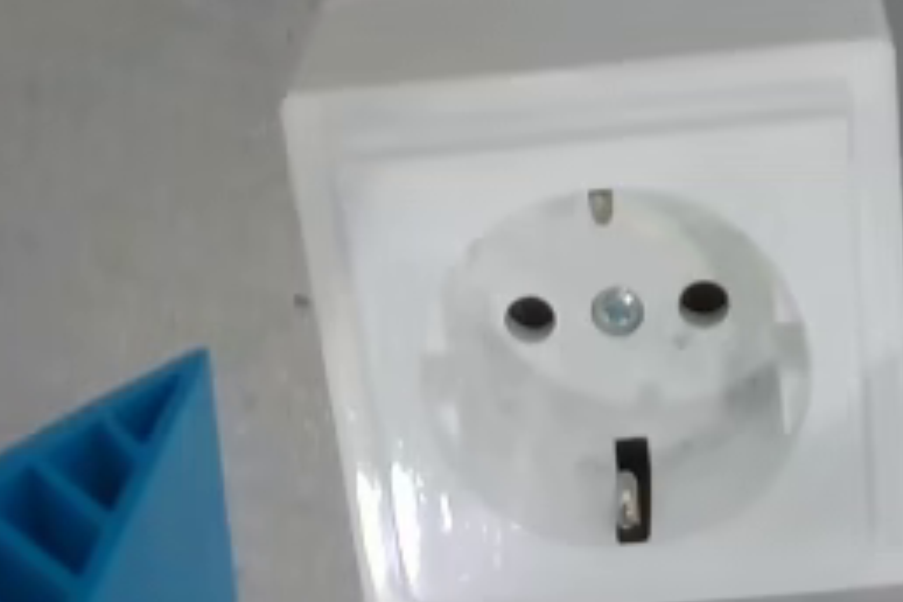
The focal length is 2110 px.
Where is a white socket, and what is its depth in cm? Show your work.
Pixel: (603, 187)
Opposite edges: (321, 313), (902, 258)
Apparent span = sqrt((902 - 321)^2 + (313 - 258)^2) = 584 px
Real span ≈ 6.0 cm
Depth = focal length * real span / apparent span = 2110 * 6.0 / 584 = 21.7 cm
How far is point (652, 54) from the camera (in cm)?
21.1
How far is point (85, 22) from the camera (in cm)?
25.3
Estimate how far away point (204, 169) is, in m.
0.26
